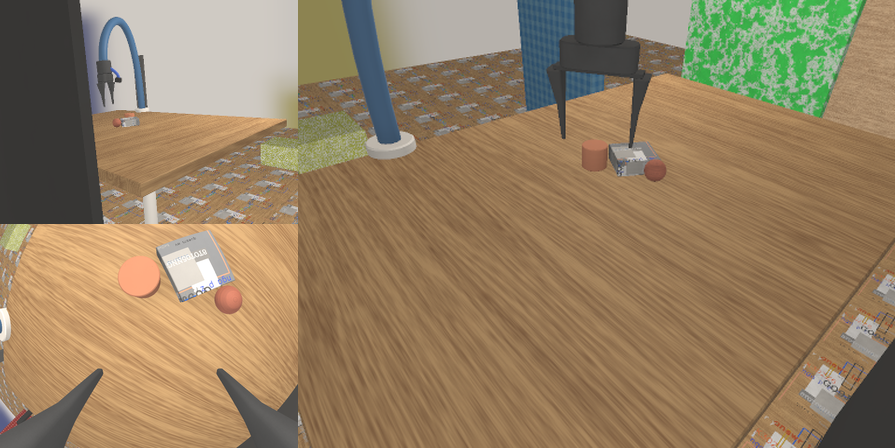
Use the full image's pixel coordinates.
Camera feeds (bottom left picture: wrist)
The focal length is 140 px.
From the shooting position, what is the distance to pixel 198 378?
210 mm

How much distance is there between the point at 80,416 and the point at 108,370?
17.1cm

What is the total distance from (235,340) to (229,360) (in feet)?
0.116

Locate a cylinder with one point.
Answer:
(139,277)

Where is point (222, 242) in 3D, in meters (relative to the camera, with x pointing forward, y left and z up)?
(0.156, -0.110, 0.147)

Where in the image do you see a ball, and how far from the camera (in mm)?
(228,299), 142 mm

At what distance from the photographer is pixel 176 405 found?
0.744 ft

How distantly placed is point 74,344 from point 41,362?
12.5 cm

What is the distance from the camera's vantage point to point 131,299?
192 millimetres

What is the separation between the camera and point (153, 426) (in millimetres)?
245

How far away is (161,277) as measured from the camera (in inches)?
7.09

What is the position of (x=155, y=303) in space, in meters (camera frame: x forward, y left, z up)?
(0.189, -0.009, 0.046)

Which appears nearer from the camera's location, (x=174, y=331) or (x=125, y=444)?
(x=174, y=331)

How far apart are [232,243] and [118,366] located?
0.278 m

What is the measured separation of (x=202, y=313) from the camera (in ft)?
0.610

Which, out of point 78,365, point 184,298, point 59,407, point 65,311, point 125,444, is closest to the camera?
point 59,407

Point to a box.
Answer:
(195, 265)

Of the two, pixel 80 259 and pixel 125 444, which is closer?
pixel 80 259

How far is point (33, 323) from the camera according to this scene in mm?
219

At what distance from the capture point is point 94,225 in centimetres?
16.7
